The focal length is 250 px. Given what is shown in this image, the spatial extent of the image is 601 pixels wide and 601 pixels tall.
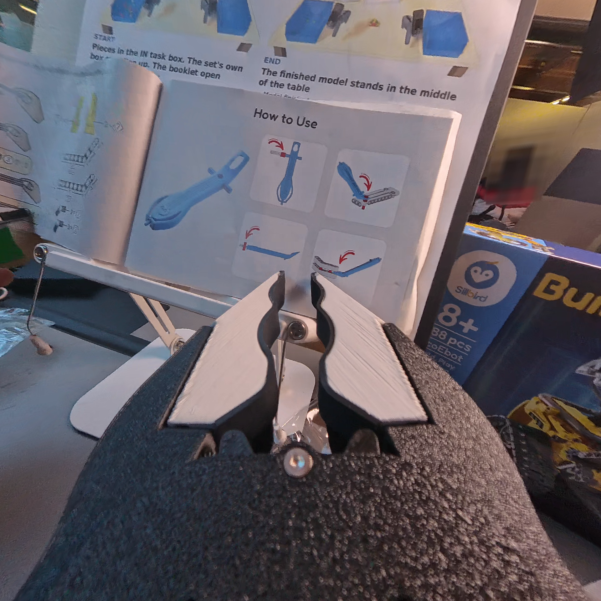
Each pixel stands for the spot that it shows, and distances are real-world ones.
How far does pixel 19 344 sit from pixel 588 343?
1.839ft

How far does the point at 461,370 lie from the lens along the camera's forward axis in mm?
231

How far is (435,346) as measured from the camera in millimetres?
238

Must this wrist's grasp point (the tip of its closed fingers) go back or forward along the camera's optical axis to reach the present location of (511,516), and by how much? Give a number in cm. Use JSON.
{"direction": "back", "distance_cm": 10.5}

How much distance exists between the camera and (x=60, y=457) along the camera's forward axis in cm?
21.5

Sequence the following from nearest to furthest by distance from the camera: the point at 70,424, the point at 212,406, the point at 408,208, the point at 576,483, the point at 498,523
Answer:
the point at 498,523
the point at 212,406
the point at 408,208
the point at 576,483
the point at 70,424

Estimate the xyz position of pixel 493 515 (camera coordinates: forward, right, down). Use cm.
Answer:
(4.7, 3.6, 4.0)

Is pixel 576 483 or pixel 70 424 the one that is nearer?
pixel 576 483

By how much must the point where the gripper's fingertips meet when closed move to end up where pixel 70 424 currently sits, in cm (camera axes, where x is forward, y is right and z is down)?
(8.7, -21.8, 13.2)

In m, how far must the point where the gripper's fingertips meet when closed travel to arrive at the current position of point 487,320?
0.165

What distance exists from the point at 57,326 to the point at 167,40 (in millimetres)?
367

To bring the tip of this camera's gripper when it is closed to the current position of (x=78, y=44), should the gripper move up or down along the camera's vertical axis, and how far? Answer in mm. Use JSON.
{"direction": "up", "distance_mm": 175}

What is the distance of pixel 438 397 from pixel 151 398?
0.257ft

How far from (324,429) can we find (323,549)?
0.767 feet

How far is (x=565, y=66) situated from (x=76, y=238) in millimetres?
4828

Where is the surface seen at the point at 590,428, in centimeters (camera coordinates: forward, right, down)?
(19.0, 21.8, 9.7)

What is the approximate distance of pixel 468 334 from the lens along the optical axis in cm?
21.8

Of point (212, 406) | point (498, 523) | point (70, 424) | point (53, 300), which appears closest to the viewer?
point (498, 523)

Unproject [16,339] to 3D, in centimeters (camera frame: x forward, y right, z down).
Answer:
(27.1, -30.5, 4.2)

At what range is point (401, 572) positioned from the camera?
39 mm

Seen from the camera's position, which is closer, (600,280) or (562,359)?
(600,280)

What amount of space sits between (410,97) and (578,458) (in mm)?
295

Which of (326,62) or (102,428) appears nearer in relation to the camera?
(326,62)

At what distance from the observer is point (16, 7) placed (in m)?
3.611

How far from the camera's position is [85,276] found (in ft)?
0.566

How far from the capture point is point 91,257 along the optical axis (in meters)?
0.174

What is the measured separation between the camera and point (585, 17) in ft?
7.246
